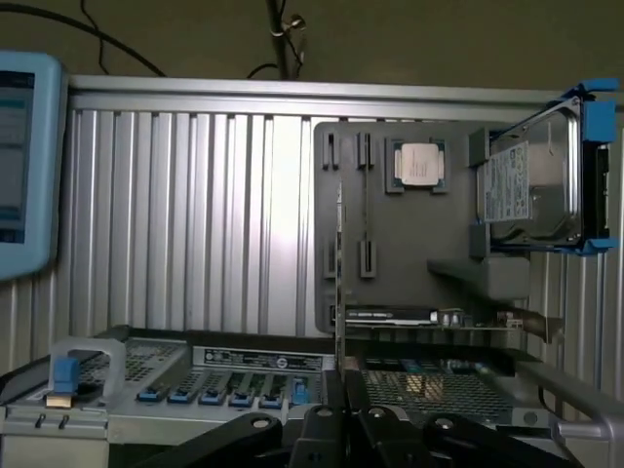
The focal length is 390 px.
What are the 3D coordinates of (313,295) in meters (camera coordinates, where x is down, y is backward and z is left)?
(0.060, -0.403, -0.002)

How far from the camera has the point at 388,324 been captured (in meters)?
0.323

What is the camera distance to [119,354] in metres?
0.266

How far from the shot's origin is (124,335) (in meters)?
0.388

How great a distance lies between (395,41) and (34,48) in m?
1.215

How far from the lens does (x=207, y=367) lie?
14.97 inches

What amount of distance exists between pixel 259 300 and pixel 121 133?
9.13 inches

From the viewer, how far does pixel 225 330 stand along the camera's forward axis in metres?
0.401

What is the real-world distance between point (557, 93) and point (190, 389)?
1.497 feet

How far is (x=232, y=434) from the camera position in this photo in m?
0.093

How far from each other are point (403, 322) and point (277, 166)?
0.671ft

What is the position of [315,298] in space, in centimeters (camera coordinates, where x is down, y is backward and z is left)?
(6.2, -39.9, -0.4)

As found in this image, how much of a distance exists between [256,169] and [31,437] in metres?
0.286

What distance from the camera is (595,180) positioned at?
9.79 inches

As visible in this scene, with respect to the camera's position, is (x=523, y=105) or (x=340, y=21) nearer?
(x=523, y=105)

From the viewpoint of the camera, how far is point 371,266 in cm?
37.8

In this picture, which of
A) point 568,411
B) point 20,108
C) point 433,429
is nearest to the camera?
point 433,429

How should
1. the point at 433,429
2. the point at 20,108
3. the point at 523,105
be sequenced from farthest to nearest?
the point at 523,105 → the point at 20,108 → the point at 433,429

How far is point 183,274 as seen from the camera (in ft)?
1.325

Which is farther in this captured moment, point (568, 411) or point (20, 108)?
point (20, 108)

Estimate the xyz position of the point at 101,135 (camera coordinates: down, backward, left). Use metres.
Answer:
(-0.110, -0.406, 0.223)

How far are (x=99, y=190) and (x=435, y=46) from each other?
1.261 meters
